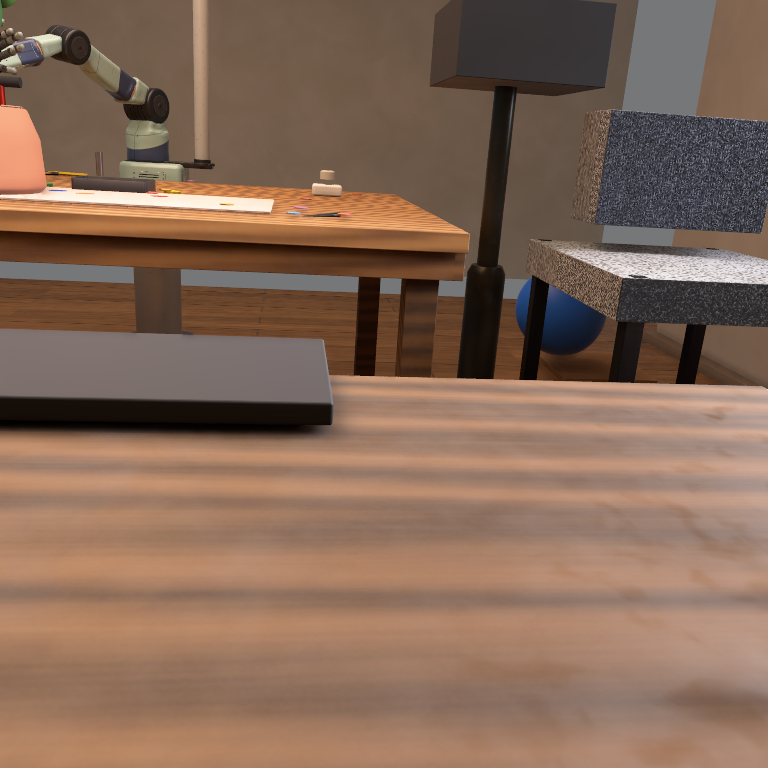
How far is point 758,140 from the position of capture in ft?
5.288

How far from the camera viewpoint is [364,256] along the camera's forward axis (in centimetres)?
148.0

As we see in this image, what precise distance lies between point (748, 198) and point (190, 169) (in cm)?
422.0

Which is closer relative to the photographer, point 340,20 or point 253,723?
point 253,723

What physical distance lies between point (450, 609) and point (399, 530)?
2.23 inches

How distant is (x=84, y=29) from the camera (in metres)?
4.770

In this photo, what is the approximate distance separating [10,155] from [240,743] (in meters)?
1.624

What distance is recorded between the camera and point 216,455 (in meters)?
0.371

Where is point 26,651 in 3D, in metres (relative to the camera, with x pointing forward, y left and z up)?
(0.224, 0.109, -0.082)

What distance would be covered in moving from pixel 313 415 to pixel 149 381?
0.319 ft

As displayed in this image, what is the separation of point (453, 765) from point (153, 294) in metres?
2.695

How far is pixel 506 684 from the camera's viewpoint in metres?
0.224

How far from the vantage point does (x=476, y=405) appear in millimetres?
470

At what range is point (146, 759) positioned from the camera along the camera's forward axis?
188 mm

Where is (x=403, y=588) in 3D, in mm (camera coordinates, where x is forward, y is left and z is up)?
(269, -7, -75)

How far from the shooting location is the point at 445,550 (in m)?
0.297

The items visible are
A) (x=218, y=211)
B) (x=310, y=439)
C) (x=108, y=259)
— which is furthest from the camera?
(x=218, y=211)

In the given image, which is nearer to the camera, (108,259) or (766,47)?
(108,259)

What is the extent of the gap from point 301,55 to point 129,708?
5315 millimetres

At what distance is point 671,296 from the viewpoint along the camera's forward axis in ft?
4.355

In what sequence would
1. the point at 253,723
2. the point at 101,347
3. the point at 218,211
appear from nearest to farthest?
the point at 253,723 → the point at 101,347 → the point at 218,211

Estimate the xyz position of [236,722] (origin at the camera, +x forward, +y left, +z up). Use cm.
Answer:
(20.2, 4.1, -9.3)

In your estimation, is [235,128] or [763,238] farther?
[235,128]
